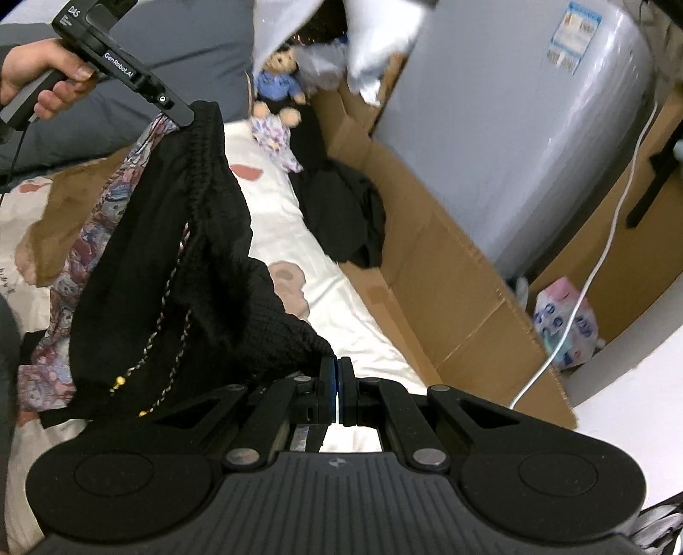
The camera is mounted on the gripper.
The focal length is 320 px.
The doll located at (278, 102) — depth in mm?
It's 834 mm away.
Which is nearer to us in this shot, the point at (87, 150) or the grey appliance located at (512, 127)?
The grey appliance located at (512, 127) is in front.
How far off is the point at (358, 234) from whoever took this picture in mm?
I'd say 684 mm.
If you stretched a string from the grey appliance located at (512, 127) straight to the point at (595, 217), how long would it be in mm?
Around 294 mm.
